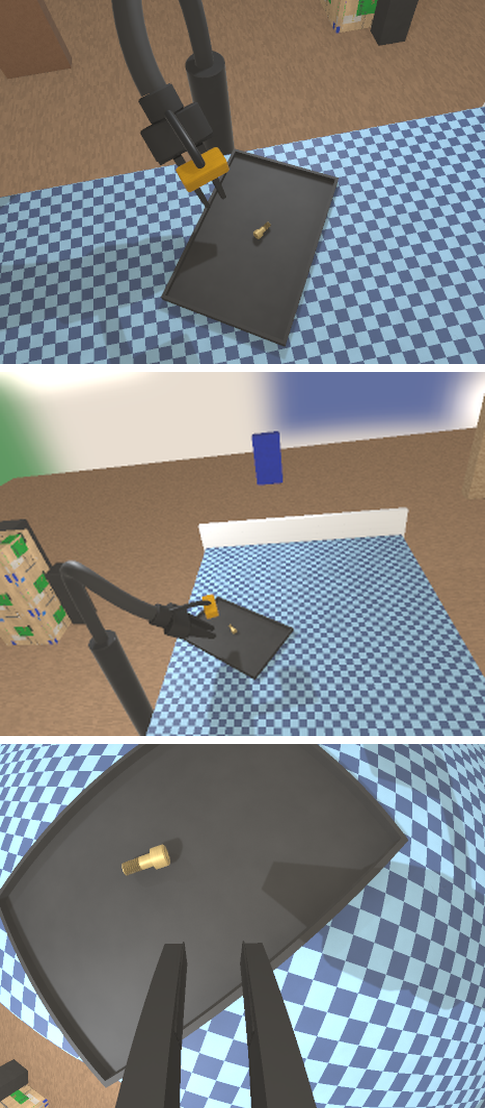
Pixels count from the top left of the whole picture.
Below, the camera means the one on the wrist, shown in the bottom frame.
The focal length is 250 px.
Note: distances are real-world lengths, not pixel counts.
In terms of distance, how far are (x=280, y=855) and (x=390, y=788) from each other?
0.133 meters

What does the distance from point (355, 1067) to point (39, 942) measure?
0.946ft

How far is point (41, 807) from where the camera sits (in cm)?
16.9

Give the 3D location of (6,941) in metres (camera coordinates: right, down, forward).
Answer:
(-0.232, 0.016, 0.165)

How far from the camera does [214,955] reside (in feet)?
0.541

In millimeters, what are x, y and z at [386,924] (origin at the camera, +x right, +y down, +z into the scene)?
(112, -1, 170)

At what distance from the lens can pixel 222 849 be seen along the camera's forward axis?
16.7 centimetres

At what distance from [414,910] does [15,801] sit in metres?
0.415

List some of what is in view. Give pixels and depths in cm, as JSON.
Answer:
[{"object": "tray", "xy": [222, 882], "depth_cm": 16.6}, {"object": "bolt", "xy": [148, 861], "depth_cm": 15.4}]

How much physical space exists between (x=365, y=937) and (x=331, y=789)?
0.385 ft

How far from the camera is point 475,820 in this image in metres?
0.176

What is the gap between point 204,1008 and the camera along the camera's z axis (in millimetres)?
164

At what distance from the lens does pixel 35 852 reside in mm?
159

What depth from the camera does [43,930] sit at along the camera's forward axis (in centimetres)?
16.3

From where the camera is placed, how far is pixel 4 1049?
935 millimetres
